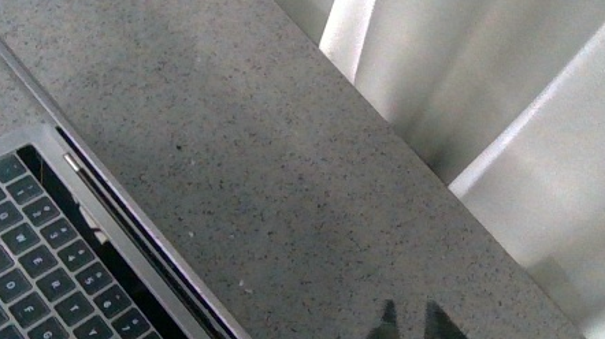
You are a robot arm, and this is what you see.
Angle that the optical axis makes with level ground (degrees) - 56 deg
